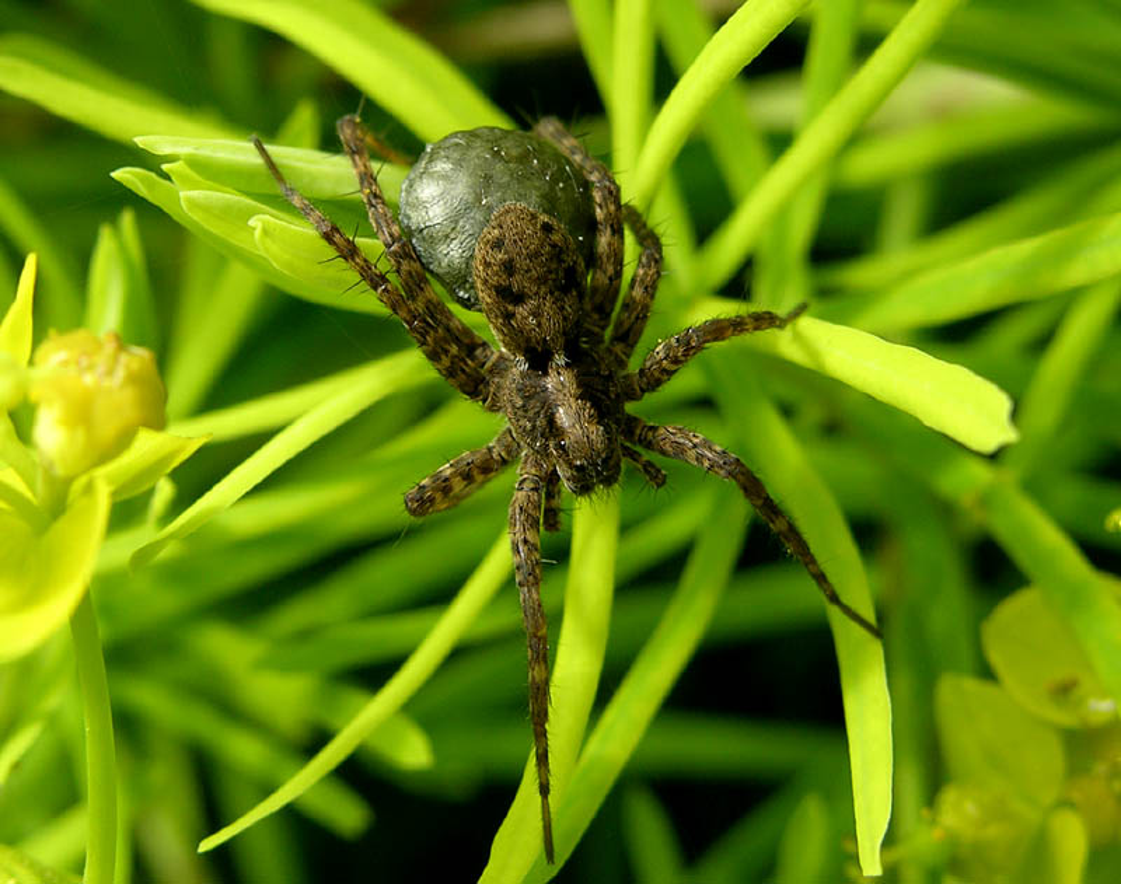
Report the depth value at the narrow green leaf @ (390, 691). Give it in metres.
0.038
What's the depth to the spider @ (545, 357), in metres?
0.050
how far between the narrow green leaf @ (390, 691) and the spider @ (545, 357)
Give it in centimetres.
1.5
